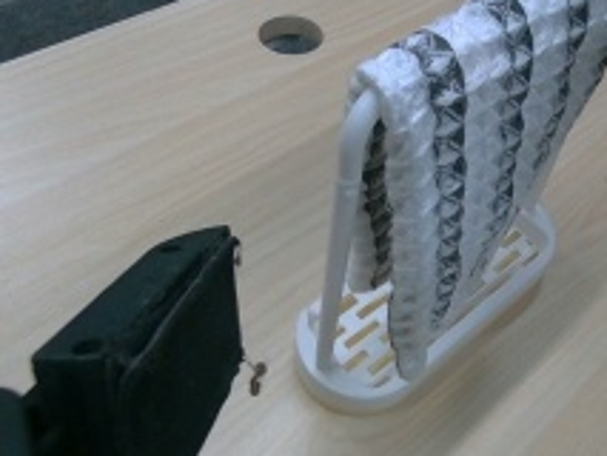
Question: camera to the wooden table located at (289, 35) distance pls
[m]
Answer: 0.502m

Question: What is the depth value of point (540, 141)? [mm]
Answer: 217mm

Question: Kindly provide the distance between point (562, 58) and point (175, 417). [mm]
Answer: 172mm

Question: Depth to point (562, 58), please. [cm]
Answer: 19.2cm

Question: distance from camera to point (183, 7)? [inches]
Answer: 19.5in

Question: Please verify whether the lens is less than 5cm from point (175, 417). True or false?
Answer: false

